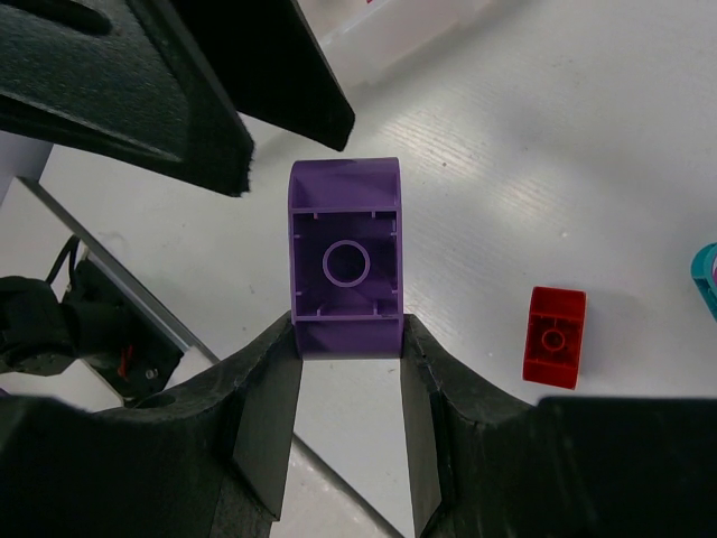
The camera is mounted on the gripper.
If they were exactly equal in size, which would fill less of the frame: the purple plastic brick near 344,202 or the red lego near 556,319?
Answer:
the red lego
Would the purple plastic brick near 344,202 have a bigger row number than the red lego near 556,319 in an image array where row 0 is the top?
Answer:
no
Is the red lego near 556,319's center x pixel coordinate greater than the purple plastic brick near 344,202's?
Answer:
yes
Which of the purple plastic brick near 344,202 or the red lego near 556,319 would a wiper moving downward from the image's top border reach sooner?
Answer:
the purple plastic brick
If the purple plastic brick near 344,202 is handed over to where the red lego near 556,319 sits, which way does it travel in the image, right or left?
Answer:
right
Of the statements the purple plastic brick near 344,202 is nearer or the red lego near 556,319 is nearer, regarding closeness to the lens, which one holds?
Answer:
the purple plastic brick is nearer
